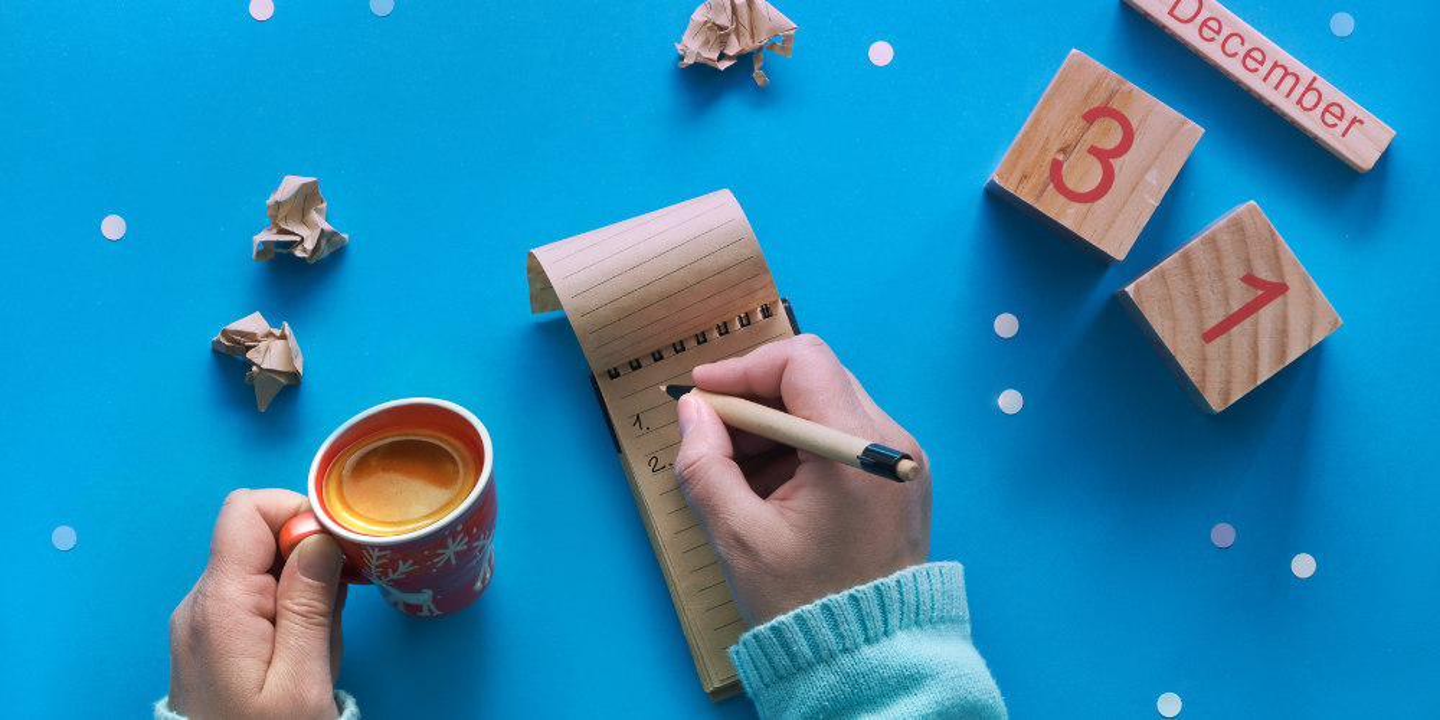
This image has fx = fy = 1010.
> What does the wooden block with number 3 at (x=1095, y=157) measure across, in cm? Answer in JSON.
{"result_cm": 6.9}
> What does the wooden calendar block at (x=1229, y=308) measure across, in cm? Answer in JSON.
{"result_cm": 7.0}
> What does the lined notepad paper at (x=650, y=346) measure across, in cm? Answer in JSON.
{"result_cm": 8.6}
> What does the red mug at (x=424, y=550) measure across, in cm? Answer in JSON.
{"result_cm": 7.8}
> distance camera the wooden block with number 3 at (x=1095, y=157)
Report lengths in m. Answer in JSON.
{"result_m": 0.448}
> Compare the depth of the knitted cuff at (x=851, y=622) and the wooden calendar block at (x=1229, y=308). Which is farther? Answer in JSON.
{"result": "wooden calendar block"}
